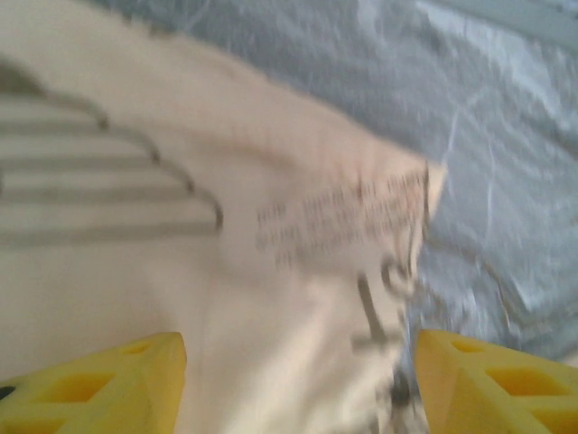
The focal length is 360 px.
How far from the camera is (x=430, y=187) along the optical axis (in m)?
0.139

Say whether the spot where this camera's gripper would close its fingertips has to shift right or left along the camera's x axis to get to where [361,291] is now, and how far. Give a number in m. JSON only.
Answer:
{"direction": "right", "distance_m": 0.023}

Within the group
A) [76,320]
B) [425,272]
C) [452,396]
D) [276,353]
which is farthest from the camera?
[425,272]

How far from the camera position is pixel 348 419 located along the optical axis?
0.125m

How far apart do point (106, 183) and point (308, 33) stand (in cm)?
8.1

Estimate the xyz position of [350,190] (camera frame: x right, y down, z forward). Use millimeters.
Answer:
(20, -10, 126)

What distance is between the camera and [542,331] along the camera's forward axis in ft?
0.540

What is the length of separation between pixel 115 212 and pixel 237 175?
36 millimetres

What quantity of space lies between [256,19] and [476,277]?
0.131m

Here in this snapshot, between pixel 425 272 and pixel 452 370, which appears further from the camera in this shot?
pixel 425 272

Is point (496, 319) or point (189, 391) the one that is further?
point (496, 319)

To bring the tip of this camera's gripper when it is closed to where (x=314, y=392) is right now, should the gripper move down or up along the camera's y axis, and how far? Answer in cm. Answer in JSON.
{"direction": "down", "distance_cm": 2.5}

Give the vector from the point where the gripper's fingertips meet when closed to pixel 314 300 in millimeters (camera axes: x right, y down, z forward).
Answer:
(6, -7, 27)

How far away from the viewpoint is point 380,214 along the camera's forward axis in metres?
0.131

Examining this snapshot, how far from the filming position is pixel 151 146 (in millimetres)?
101

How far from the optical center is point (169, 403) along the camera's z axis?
8.3 centimetres

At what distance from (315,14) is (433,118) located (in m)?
0.060

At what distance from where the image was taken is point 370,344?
0.422 feet

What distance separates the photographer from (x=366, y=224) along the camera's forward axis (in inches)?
5.04

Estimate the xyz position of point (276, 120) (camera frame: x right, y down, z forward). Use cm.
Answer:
(-0.5, -3.2, 11.6)

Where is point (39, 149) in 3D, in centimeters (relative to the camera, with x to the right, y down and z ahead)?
(-6.6, -1.8, 9.1)

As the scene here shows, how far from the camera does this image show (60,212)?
0.093 metres

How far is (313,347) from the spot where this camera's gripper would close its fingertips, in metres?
0.029

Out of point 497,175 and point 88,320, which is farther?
point 497,175

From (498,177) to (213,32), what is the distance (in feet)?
0.424

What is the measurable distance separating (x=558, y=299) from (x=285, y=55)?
0.554 ft

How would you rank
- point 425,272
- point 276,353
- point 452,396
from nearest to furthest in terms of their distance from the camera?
point 452,396, point 276,353, point 425,272
